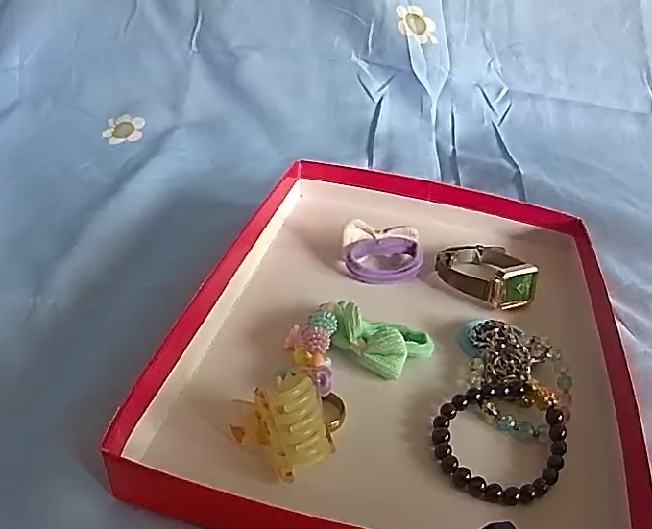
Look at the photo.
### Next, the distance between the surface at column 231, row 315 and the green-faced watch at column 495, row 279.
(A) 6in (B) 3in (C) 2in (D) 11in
A

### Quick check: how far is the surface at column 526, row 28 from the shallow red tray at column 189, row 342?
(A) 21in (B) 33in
A

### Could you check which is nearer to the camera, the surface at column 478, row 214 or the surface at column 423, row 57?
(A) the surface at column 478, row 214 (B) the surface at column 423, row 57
A

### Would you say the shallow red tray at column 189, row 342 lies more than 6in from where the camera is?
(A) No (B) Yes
B

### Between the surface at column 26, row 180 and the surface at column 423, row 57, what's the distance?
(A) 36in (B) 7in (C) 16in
C

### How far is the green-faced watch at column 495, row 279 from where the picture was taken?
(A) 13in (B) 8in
A

